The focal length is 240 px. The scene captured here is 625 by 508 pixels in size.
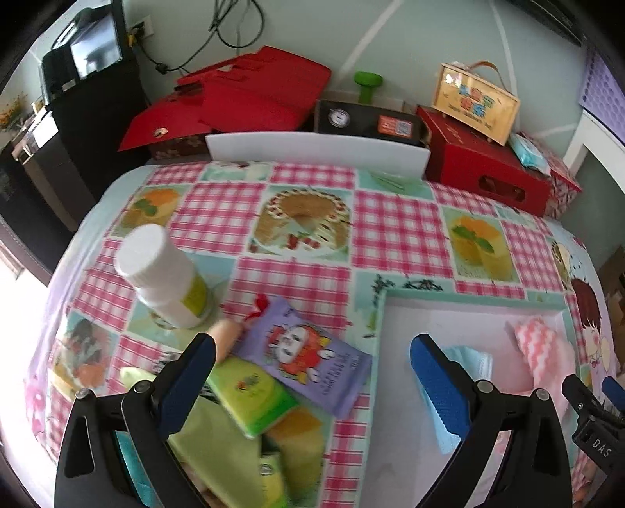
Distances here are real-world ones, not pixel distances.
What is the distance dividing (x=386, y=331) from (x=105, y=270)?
370 millimetres

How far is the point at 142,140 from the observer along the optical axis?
1.337 ft

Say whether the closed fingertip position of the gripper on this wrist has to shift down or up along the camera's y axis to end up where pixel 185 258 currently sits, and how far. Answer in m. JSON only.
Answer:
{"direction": "up", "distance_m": 0.044}

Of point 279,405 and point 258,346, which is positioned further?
point 258,346

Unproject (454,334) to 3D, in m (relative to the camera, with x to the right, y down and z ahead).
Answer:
(0.144, 0.066, 0.205)

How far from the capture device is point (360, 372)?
0.191 metres

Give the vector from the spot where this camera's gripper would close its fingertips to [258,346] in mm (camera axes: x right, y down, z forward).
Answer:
(-42, 27, 49)

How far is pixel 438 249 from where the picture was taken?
26.5 centimetres

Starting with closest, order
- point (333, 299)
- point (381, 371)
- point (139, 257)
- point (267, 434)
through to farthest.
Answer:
point (139, 257)
point (267, 434)
point (381, 371)
point (333, 299)

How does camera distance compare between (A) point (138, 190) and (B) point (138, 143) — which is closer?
(A) point (138, 190)

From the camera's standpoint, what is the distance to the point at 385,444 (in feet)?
0.507

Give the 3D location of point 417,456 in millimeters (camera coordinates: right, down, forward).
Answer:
(92, 162, 145)

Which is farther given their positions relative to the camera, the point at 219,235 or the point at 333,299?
the point at 219,235

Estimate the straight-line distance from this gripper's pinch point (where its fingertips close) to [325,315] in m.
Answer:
0.097

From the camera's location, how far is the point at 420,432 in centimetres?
15.7

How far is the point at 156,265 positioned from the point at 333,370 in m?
0.158

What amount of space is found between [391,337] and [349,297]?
0.058 metres

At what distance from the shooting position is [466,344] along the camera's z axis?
0.199 meters

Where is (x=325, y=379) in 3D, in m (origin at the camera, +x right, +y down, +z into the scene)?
(0.011, 0.089, 0.179)

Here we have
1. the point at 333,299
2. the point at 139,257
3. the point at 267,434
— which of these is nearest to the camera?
the point at 139,257

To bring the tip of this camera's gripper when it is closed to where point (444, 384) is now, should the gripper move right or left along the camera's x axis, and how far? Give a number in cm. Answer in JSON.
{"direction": "right", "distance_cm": 5.1}

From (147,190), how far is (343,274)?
0.363 meters

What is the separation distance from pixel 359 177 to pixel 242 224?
0.180m

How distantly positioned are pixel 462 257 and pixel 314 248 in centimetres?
18.7

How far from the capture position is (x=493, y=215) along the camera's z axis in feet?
0.985

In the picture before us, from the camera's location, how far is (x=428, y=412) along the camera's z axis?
16.6 cm

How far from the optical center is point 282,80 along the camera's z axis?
35.5cm
